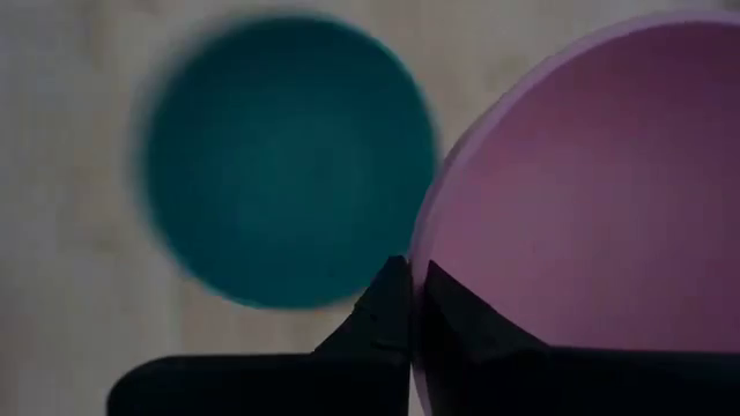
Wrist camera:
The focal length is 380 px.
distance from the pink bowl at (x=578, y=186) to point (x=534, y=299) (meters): 0.041
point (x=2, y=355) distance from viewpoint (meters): 0.284
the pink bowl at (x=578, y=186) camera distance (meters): 0.123
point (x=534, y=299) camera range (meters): 0.129
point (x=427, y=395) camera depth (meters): 0.085
